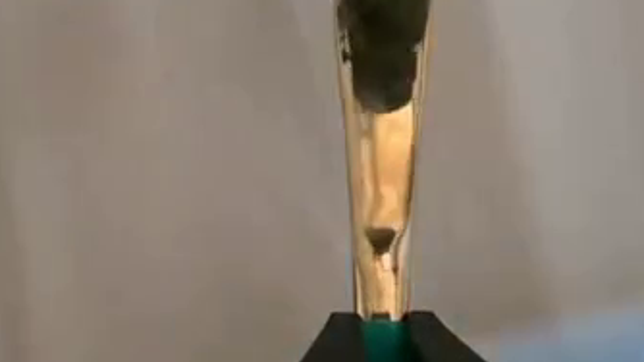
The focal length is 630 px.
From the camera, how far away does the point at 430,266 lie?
21.9cm

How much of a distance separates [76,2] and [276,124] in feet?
0.286

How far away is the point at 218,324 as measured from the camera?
0.212 meters

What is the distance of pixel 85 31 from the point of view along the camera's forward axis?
0.232 meters

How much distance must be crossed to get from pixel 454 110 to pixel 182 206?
104 mm

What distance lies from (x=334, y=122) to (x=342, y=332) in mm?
141

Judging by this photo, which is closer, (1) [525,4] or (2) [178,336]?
(2) [178,336]

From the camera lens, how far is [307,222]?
0.221 m

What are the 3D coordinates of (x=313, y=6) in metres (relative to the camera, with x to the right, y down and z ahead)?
(-0.003, -0.064, 0.237)

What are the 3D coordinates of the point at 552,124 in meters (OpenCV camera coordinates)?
(0.084, -0.020, 0.232)

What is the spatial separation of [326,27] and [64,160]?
106mm

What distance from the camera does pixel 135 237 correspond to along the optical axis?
0.713ft

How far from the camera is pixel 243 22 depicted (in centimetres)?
23.5

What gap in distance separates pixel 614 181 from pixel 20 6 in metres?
0.227

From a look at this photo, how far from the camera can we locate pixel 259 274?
8.52 inches

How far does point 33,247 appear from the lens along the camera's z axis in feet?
0.706

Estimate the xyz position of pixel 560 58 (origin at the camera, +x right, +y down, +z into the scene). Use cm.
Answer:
(8.9, -4.5, 23.7)

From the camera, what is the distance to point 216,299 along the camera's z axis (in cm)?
21.4

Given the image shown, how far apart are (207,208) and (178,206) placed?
0.40 inches
